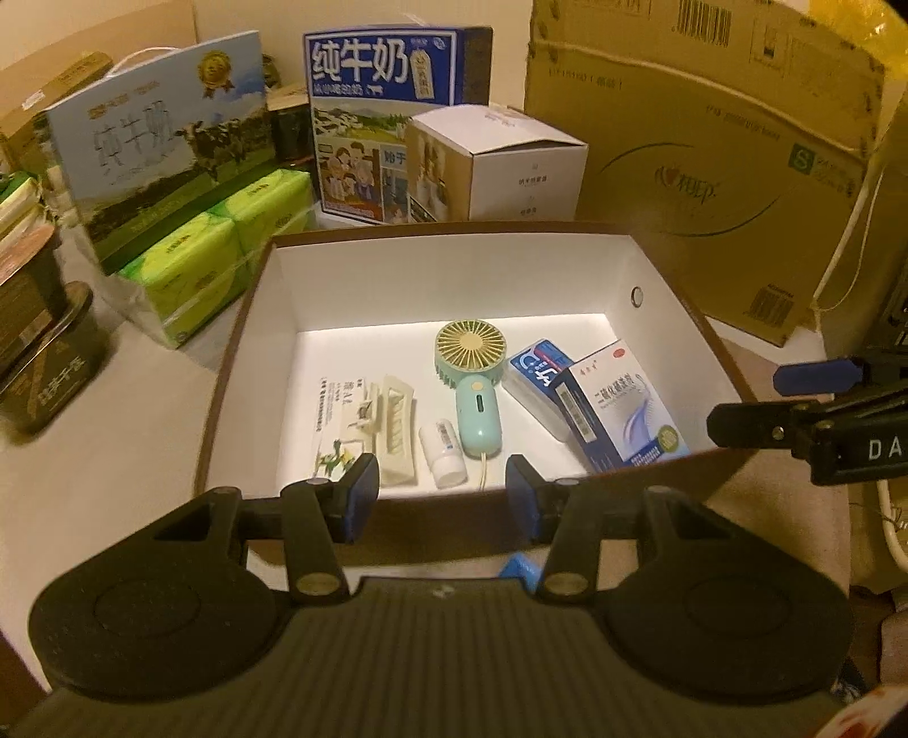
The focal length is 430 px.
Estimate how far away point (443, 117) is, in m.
0.37
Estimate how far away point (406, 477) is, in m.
0.30
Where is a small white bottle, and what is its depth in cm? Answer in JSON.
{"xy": [446, 455], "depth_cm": 30.3}
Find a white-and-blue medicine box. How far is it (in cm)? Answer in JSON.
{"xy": [622, 415], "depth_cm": 28.3}
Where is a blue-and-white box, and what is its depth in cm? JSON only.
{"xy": [537, 369], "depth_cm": 35.1}
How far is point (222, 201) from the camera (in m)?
0.44
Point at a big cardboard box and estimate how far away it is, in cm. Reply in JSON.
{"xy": [710, 159], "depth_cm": 33.9}
